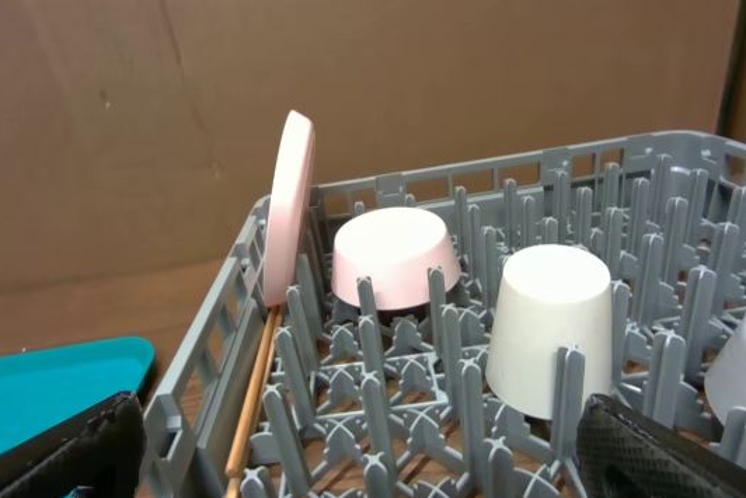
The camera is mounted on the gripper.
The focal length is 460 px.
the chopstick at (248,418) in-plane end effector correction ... Left: 7 cm and down: 16 cm.
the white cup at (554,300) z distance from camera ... 24 cm.
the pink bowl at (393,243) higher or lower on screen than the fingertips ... Higher.
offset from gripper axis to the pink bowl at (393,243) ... Right: 3 cm and down: 8 cm.
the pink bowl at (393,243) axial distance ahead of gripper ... 28 cm.
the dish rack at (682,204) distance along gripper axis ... 33 cm.
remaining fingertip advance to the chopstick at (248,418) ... 16 cm.
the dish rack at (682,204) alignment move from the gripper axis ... Right: 30 cm and down: 6 cm.
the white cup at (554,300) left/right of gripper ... Right.
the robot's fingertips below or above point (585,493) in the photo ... Above.
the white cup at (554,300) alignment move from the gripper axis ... Right: 10 cm and down: 5 cm.
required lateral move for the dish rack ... Right.
